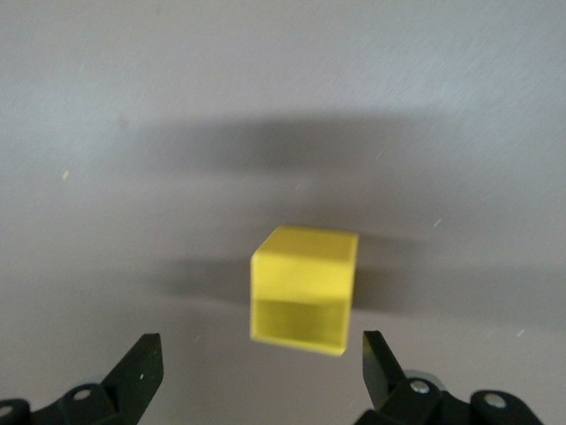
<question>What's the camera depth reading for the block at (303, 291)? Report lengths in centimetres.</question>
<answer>17.3</answer>
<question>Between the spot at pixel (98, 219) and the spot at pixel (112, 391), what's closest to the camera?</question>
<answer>spot at pixel (112, 391)</answer>
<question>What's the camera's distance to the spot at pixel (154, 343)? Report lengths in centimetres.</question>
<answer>14.1</answer>
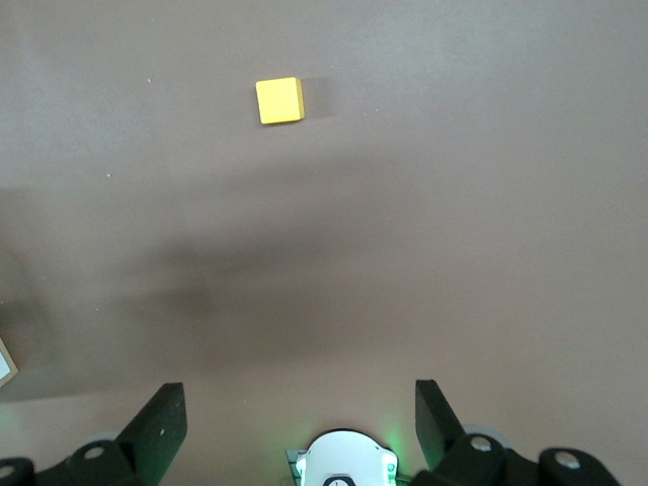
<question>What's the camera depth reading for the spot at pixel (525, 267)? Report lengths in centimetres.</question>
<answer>57.8</answer>
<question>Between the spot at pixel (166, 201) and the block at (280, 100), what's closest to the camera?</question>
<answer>block at (280, 100)</answer>
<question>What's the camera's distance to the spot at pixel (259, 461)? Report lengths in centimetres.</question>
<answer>75.1</answer>
